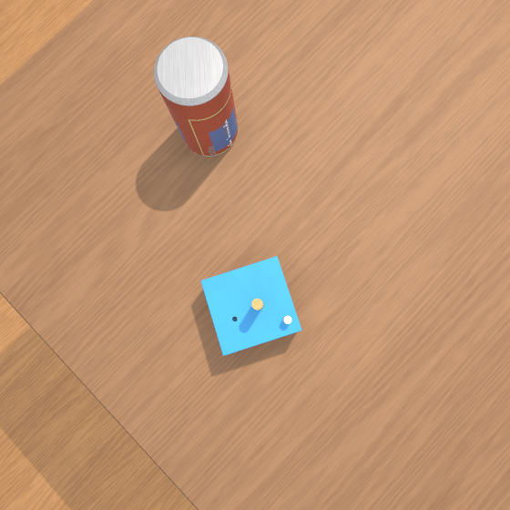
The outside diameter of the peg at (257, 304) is 0.010 meters.
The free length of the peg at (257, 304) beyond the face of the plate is 0.036 meters.
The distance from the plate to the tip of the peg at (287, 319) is 0.011 meters.
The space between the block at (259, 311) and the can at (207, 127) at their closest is 0.138 meters.
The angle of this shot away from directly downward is 8 deg.
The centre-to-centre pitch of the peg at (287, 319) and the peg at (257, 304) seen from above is 0.032 meters.
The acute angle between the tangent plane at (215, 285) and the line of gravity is 90 deg.
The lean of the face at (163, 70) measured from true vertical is 90 deg.
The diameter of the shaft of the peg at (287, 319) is 0.008 meters.
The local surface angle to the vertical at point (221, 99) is 0 deg.
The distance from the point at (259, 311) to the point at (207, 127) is 0.188 meters.
